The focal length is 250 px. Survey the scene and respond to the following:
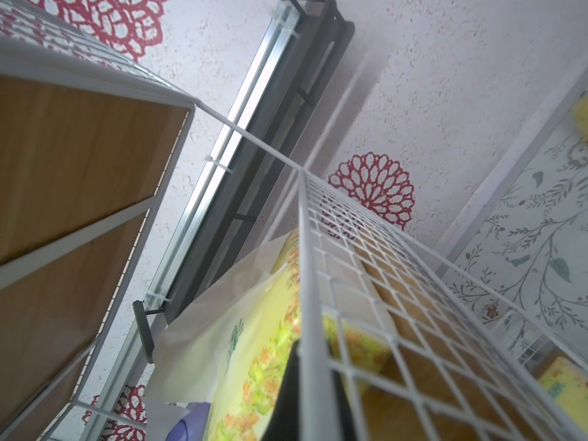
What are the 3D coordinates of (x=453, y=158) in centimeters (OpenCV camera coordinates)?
(28.0, -10.1, 41.2)

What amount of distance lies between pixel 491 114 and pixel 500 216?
0.162m

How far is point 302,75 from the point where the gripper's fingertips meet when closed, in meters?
0.274

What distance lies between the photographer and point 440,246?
1.483 ft

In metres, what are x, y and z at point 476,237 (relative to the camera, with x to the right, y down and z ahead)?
(0.303, 0.027, 0.388)

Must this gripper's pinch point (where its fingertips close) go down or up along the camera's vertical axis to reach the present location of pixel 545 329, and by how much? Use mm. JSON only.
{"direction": "down", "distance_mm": 62}

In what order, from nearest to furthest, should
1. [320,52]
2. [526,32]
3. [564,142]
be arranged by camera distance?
[320,52]
[564,142]
[526,32]

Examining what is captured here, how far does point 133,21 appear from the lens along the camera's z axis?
345 mm

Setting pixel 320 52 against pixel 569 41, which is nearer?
pixel 320 52

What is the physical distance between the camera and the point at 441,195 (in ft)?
1.415

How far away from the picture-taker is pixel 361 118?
396 mm

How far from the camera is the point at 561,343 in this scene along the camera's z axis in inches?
9.17

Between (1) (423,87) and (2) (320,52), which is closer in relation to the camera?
(2) (320,52)

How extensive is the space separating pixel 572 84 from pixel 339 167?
0.395m

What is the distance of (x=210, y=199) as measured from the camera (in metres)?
0.387

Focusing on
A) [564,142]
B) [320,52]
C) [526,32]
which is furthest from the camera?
[526,32]

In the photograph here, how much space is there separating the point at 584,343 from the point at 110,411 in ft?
2.486

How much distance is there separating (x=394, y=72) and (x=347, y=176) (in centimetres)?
16.6

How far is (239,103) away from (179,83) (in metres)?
0.093

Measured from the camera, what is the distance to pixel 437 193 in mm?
430

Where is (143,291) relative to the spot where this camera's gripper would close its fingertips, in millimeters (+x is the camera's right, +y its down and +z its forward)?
(-257, 62, 339)

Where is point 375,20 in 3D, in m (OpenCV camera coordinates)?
(0.122, -0.276, 0.353)

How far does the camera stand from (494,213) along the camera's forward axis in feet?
1.236

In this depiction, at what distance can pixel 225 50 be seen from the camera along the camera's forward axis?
1.169 feet

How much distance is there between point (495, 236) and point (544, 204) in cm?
7.1

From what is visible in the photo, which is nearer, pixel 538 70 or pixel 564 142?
pixel 564 142

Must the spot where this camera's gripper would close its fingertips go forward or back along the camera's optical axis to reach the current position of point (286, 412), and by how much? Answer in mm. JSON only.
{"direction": "back", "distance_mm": 33}
